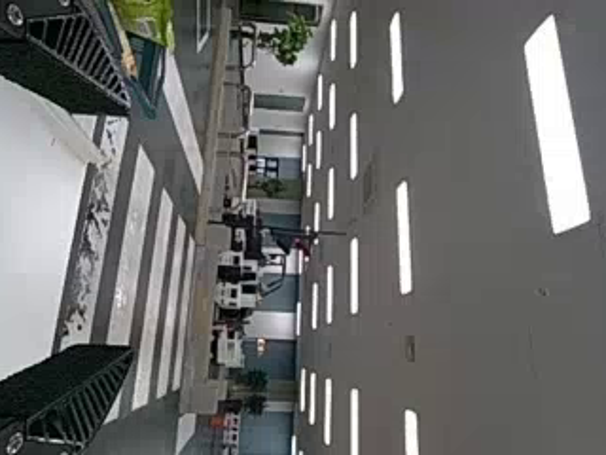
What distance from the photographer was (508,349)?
104.27 inches

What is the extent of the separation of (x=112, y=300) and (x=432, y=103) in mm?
3485

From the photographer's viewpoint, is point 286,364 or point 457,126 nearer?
point 457,126

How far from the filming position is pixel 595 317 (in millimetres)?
1990

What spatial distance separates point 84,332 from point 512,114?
3.16m

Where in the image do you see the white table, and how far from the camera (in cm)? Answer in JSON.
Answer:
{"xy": [8, 228], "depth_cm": 57.3}

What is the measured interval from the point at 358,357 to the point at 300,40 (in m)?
6.37

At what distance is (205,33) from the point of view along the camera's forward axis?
6248 millimetres

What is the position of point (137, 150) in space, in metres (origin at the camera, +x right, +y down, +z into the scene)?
(-1.409, -0.652, 3.420)

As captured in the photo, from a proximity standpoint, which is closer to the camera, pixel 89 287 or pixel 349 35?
pixel 89 287

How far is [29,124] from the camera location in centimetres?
61.2

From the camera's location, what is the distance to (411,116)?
4.75 metres

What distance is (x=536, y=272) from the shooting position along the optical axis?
2.44 metres

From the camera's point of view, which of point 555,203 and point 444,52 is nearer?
point 555,203

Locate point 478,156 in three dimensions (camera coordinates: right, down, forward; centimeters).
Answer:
(134.4, -54.8, 322.5)

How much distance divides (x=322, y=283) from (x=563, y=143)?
7781mm

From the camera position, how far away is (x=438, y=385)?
360.0cm

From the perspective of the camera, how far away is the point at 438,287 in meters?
3.74
